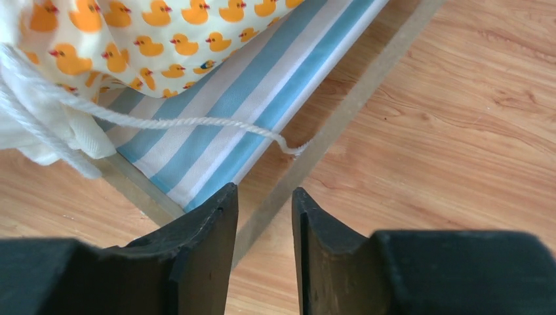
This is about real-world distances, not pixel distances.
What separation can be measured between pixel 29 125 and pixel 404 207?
0.348 metres

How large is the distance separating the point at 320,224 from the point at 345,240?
0.015m

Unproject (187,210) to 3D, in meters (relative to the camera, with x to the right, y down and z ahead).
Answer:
(-0.069, 0.044, 0.223)

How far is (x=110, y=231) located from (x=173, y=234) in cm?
29.2

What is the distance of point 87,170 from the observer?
0.643 feet

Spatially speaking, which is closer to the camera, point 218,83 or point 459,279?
point 459,279

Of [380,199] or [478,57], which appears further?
[478,57]

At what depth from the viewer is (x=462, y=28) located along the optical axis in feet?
1.191

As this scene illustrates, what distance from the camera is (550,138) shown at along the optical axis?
0.346 metres

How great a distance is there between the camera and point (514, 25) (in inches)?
14.37

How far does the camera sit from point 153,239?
7.7cm

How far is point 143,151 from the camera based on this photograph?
0.790 feet

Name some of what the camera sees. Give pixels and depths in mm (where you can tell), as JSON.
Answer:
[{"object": "wooden side rail", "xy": [341, 118], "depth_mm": 188}, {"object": "loose tie", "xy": [197, 121]}]

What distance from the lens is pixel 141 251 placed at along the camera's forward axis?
0.216 feet

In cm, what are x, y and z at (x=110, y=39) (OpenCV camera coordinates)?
(-10.3, -7.3, 17.4)

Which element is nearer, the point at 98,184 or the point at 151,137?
the point at 151,137

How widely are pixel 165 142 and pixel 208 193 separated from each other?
62 millimetres

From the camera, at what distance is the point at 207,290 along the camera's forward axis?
8.9 cm
